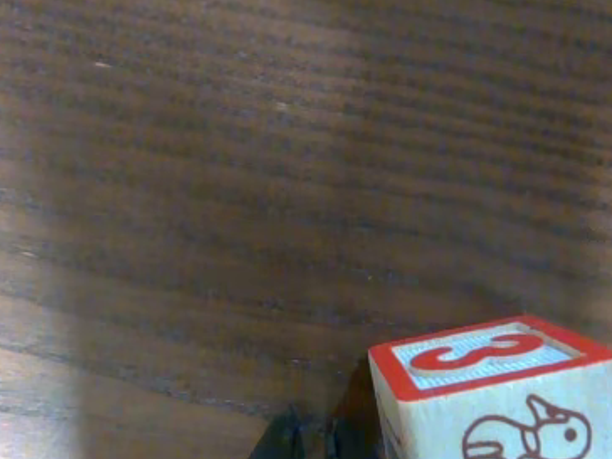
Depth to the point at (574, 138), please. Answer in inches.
Its depth is about 3.8 in.

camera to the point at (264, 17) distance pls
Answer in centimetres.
That's 9.4 cm.

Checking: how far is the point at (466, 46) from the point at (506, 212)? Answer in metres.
approx 0.030 m

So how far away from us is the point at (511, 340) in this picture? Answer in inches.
Close to 3.3 in.

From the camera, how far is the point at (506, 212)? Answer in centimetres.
Somewhere near 9.7 cm.

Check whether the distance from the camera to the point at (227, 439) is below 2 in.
No.

